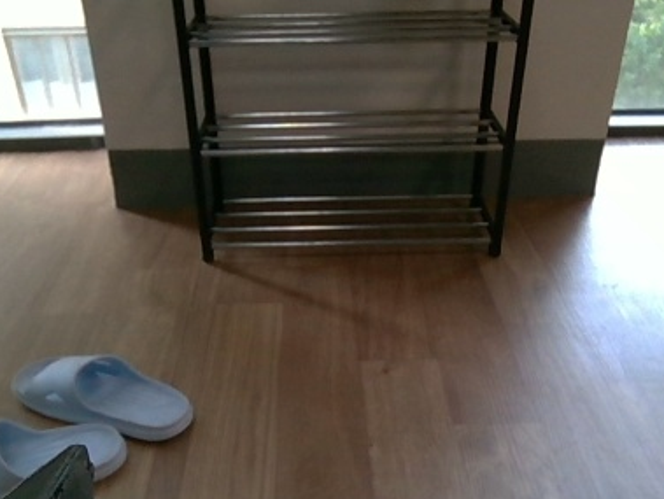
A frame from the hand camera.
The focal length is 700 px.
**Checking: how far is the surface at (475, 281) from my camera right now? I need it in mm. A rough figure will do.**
1147 millimetres

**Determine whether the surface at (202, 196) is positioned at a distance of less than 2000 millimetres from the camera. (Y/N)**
Y

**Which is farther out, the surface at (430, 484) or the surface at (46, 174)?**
The surface at (46, 174)

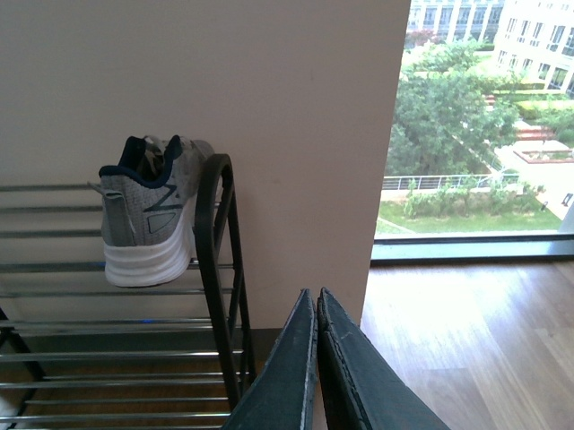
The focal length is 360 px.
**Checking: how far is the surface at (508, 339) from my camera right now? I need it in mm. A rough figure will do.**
971 millimetres

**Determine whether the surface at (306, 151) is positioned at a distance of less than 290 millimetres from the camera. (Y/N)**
N

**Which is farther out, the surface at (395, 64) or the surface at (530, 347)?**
The surface at (530, 347)

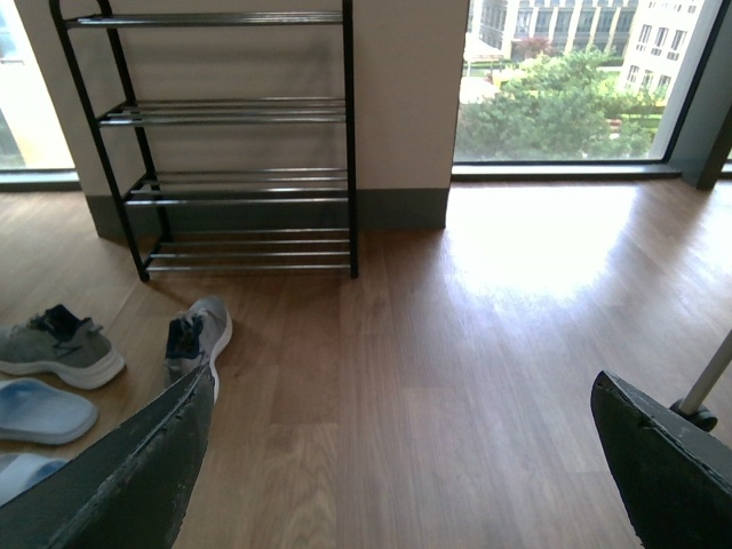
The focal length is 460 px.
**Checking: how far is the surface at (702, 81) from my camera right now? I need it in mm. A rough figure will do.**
1476 millimetres

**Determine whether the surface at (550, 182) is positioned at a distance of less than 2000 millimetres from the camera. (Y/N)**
Y

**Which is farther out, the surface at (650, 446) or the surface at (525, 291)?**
The surface at (525, 291)

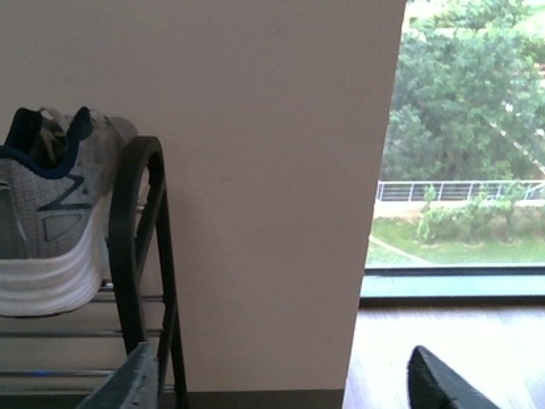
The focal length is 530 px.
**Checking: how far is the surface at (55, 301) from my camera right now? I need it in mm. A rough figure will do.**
327 millimetres

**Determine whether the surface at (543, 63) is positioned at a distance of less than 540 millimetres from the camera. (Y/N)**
N

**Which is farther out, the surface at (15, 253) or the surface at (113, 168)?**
The surface at (113, 168)

